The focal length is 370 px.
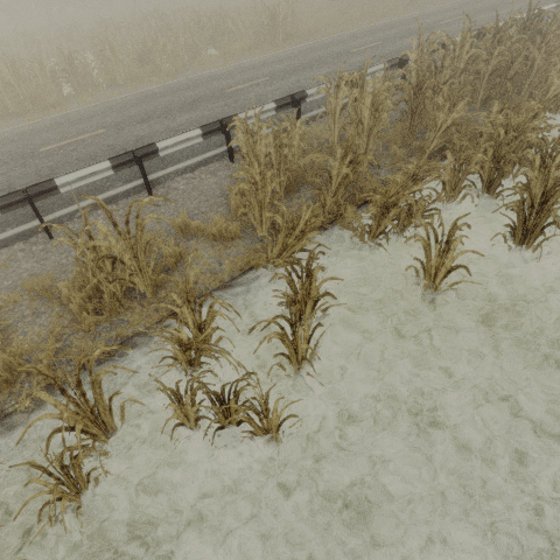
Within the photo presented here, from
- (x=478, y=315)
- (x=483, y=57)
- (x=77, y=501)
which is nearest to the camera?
(x=77, y=501)

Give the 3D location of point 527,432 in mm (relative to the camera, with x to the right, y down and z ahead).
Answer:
(2710, 1651, 4363)

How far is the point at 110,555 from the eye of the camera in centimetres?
376

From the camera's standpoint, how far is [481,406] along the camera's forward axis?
4.61 meters

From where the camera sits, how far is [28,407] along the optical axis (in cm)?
441

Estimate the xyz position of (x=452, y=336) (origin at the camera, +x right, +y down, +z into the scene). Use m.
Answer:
(2.37, 0.76, 5.36)

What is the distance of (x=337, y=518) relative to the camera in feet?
12.7

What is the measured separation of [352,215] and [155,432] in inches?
168

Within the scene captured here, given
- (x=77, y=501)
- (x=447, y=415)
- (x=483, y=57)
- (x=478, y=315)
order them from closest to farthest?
(x=77, y=501)
(x=447, y=415)
(x=478, y=315)
(x=483, y=57)

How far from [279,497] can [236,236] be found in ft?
12.2

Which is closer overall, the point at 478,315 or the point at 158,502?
the point at 158,502

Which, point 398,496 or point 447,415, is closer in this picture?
point 398,496

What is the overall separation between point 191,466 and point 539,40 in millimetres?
11684

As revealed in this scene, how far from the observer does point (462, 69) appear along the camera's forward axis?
8.61m

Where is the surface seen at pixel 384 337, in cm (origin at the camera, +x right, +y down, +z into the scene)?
(146, 79, 543)

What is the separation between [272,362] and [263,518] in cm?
185

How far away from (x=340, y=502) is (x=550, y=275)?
4.78 m

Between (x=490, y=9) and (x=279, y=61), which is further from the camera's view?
(x=490, y=9)

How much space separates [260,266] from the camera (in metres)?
5.68

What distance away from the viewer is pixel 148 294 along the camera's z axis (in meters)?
5.12

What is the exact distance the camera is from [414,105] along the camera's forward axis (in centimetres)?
760

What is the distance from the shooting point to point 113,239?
4250 mm

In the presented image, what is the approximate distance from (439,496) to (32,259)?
22.0ft
